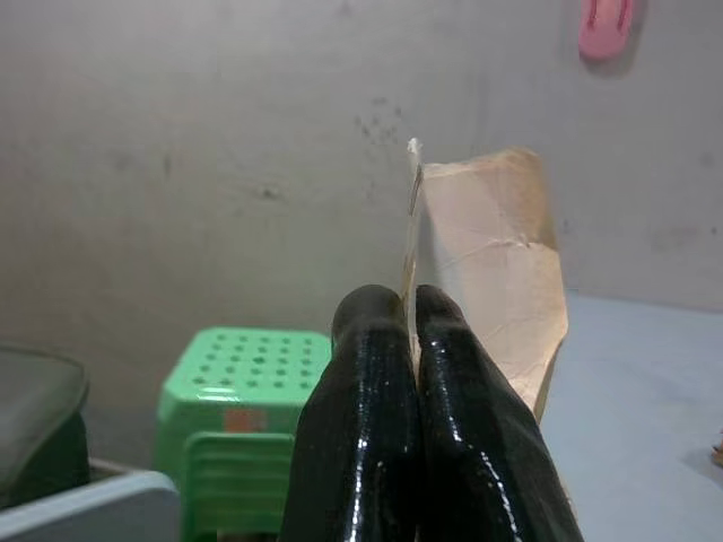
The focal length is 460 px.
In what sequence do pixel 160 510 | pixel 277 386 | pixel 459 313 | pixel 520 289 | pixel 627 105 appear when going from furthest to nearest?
pixel 627 105 → pixel 277 386 → pixel 160 510 → pixel 520 289 → pixel 459 313

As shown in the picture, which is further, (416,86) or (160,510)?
(416,86)

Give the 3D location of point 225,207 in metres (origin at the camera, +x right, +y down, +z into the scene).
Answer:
(-0.287, -0.132, 0.935)

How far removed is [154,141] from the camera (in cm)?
92.1

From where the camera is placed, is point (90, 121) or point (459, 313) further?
point (90, 121)

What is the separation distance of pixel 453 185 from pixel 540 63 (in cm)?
85.0

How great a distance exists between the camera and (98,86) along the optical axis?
0.908m

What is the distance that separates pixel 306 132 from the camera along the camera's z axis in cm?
88.3

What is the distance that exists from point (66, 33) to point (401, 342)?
1.118m

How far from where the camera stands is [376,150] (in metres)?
0.879

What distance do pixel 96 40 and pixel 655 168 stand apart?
1103mm

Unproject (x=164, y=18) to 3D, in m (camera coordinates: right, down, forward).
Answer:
(-0.382, -0.481, 0.861)

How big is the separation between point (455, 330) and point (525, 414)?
0.052 ft

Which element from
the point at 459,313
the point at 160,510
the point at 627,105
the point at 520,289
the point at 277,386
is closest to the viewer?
the point at 459,313

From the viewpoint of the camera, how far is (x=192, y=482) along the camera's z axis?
0.686 metres

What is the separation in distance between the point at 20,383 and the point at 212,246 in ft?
1.313

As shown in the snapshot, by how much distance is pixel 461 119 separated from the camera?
2.837ft

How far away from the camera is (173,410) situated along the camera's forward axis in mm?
657

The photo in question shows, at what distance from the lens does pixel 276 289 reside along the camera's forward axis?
3.155ft

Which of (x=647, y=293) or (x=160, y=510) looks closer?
(x=160, y=510)

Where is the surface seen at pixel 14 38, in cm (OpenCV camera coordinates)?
(-70.1, -46.5, 90.9)

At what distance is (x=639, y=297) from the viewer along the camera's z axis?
0.892 m

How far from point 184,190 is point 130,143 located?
14.4cm
